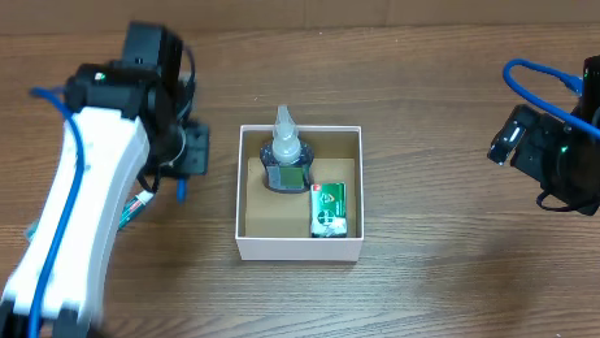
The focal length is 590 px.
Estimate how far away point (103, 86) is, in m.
0.519
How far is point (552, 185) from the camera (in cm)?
64.9
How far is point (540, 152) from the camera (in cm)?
64.4
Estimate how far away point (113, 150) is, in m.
0.493
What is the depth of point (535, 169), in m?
0.646
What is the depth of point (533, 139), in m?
0.641
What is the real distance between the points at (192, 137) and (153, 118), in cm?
16.6
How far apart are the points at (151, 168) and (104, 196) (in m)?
0.228
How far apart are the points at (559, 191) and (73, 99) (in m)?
0.504
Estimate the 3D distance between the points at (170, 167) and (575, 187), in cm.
44.1
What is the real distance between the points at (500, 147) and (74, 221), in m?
0.458
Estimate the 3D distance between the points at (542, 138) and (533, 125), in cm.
1.7
